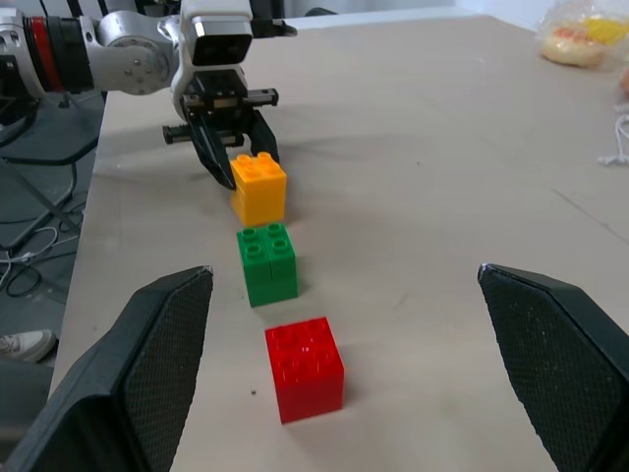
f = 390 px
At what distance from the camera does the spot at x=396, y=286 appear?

0.249 m

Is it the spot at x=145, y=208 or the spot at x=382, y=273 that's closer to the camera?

The spot at x=382, y=273

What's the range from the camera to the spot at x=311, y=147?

0.394 m

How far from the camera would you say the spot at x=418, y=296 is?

0.241 m

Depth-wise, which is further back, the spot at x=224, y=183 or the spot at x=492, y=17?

The spot at x=492, y=17

